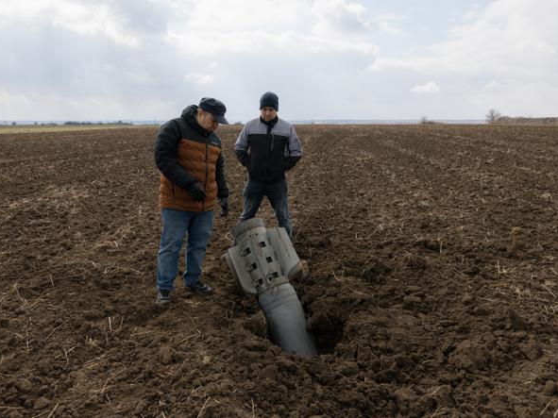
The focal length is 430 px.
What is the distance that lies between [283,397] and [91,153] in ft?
54.2

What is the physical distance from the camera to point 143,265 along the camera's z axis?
519 centimetres

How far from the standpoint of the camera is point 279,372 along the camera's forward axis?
10.0ft

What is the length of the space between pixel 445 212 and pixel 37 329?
602 cm

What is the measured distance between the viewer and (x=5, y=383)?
2.96 metres

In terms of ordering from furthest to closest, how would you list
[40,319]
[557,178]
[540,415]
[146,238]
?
[557,178] > [146,238] > [40,319] > [540,415]

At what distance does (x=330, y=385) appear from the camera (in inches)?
120

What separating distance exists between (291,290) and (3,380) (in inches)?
93.5

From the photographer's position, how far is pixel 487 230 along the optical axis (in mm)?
6033

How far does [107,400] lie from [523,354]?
3.04 meters

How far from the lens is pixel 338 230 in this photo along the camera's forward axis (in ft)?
21.5

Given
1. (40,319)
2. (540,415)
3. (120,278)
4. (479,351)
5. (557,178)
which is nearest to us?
(540,415)

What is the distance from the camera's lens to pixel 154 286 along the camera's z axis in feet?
15.1

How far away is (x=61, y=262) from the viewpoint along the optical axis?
5198mm

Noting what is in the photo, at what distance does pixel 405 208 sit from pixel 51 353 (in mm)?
5981

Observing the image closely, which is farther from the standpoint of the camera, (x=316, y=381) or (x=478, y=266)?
(x=478, y=266)

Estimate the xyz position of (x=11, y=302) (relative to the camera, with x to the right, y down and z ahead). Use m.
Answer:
(-2.59, 0.91, 4.13)

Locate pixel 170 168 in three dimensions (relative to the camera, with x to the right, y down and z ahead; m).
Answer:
(-0.95, -0.36, 3.75)

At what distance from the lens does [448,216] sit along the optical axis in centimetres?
684

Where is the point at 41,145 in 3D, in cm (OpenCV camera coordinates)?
(-1117, -297, 2003)

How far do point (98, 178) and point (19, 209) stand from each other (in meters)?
3.51

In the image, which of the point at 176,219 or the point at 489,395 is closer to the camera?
the point at 489,395
